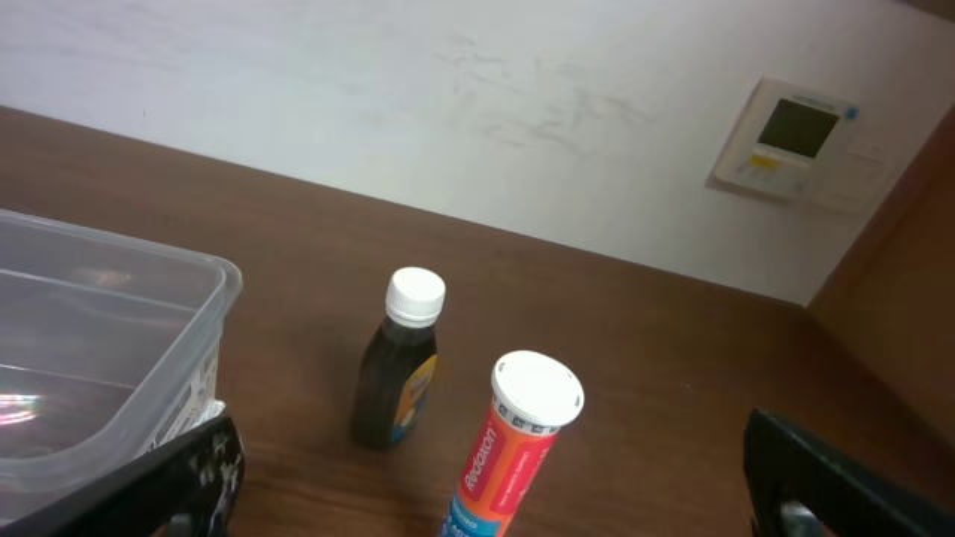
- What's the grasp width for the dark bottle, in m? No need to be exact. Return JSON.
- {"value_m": 0.04}
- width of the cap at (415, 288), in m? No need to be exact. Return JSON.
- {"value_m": 0.03}
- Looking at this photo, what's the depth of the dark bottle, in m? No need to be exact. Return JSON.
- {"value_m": 0.26}
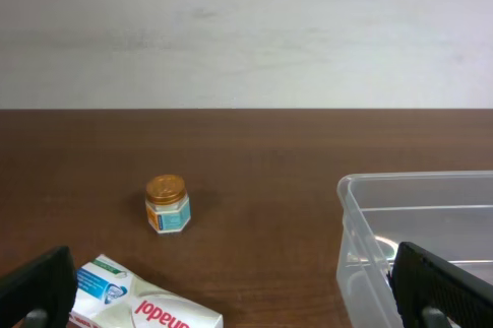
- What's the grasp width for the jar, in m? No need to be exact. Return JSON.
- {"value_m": 0.04}
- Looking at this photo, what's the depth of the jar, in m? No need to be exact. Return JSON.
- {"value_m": 0.32}
